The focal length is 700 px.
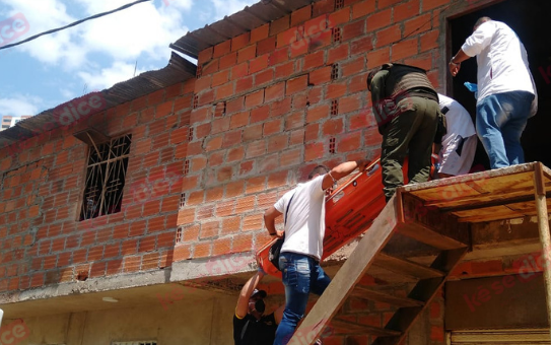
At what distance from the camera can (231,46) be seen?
8.43 meters

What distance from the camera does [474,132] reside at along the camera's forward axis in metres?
5.53

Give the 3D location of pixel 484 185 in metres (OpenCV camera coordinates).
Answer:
(1.34, 0.08, 4.47)

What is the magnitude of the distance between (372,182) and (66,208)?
6254 mm

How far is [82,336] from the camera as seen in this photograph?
34.5 ft

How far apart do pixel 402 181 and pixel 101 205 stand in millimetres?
6107

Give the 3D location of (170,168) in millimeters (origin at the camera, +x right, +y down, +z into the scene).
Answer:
(-1360, -47, 9161)

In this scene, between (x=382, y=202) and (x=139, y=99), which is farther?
(x=139, y=99)

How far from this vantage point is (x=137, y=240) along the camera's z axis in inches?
353

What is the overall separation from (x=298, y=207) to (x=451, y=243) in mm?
1249

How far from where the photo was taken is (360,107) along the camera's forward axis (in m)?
6.75

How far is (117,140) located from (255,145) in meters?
3.44

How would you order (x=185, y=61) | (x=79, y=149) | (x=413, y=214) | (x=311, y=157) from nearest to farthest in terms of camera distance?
(x=413, y=214) < (x=311, y=157) < (x=185, y=61) < (x=79, y=149)

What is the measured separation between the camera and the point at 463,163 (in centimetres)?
554

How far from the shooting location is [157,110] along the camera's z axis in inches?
383

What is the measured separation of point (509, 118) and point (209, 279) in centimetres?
371

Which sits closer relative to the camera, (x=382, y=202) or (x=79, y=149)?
(x=382, y=202)

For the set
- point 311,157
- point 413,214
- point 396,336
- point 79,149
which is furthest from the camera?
point 79,149

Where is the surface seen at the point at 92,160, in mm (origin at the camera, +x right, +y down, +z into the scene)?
(-2730, -176, 10544)

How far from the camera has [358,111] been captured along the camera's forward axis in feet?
22.2

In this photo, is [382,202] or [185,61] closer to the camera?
[382,202]

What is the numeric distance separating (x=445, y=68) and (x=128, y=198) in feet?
16.0

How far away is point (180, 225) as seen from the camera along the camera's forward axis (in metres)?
7.87
